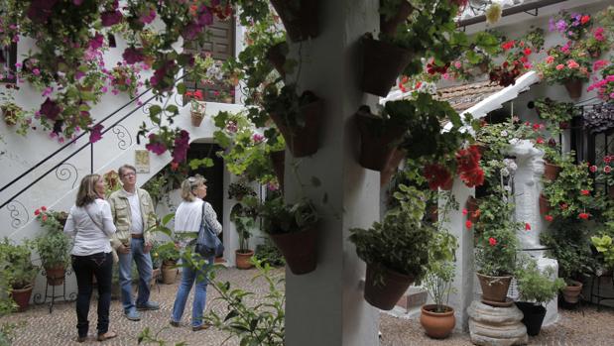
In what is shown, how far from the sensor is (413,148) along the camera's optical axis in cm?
140

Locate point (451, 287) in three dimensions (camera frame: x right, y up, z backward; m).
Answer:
(1.66, -1.31, -5.66)

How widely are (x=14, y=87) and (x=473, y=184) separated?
6.78m

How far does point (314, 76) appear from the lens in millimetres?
1425

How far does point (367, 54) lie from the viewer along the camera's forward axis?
4.56 feet

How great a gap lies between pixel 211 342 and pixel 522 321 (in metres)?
3.41

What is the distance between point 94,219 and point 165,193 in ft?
13.0

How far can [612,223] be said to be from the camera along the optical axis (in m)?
6.25

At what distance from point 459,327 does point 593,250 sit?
2539mm

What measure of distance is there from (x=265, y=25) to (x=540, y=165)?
18.0ft

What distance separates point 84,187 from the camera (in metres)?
4.94

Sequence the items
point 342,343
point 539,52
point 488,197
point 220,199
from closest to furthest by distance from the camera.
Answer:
point 342,343, point 488,197, point 539,52, point 220,199

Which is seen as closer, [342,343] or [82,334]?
[342,343]

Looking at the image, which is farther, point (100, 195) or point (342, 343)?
point (100, 195)

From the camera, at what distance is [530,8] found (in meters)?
7.18

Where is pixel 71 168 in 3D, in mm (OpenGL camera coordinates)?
(-3472, 73, -7277)

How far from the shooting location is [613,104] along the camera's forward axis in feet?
21.3

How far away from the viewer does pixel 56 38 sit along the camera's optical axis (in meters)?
1.37

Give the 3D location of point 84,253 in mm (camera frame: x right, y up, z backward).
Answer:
(-2188, -791, -4852)

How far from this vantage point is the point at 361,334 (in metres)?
1.44

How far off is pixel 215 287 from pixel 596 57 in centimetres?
690

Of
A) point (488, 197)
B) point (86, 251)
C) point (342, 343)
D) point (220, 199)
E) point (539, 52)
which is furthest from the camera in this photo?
point (220, 199)

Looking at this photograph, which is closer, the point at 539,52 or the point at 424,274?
the point at 424,274
